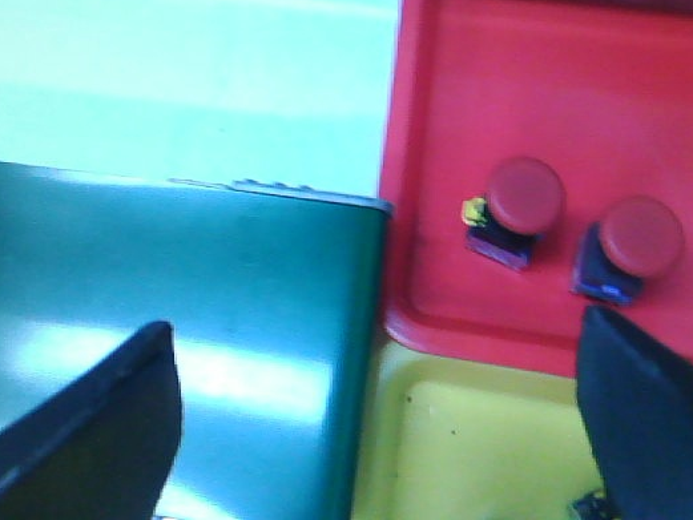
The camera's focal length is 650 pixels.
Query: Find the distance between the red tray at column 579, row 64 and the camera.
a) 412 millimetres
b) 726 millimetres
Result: a
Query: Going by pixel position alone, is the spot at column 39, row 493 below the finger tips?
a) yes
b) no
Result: a
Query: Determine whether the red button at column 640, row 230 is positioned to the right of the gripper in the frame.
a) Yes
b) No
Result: a
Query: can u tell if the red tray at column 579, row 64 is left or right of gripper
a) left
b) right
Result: b
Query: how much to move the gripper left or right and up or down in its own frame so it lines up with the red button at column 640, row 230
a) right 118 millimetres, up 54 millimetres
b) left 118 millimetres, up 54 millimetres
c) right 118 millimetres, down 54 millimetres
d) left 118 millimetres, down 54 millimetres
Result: c
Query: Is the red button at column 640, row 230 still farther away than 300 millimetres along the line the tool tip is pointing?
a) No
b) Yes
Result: a
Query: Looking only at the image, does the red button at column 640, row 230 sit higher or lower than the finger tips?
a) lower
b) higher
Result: b
